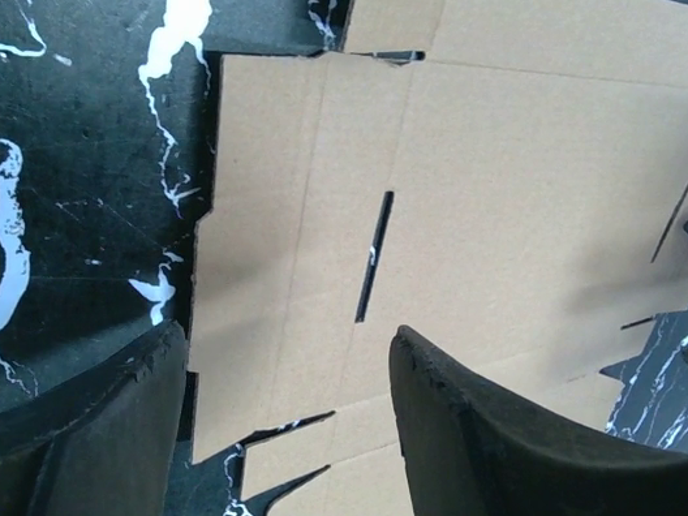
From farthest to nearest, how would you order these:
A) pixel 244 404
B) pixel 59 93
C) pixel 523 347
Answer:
pixel 523 347 → pixel 244 404 → pixel 59 93

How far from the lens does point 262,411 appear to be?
0.641 feet

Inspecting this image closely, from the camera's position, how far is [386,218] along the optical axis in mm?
188

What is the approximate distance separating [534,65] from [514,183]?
0.140 feet

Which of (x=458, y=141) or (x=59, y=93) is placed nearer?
(x=59, y=93)

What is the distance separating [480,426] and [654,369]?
0.375m

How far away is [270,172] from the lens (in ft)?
0.508

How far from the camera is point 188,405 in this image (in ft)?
0.578

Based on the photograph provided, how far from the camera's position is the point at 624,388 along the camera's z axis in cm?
38.5

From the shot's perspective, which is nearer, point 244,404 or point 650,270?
point 244,404

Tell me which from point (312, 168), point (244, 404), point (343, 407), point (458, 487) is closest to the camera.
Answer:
point (458, 487)

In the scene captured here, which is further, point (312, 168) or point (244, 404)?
point (244, 404)

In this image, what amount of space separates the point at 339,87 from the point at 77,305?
0.298ft

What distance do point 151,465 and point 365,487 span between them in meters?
0.166

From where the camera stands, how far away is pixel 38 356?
13.9cm

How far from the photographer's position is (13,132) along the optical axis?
114 millimetres

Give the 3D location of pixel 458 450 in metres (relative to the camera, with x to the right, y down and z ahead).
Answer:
(0.017, 0.029, 0.088)

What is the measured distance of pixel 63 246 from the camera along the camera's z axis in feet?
0.429

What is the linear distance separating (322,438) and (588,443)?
16.1cm

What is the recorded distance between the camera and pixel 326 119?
6.22 inches

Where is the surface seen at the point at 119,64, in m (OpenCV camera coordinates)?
(-0.050, -0.043, 0.121)

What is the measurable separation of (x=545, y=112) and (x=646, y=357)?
0.241m

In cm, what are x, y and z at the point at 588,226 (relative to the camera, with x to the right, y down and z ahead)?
(10.9, -1.4, 26.2)
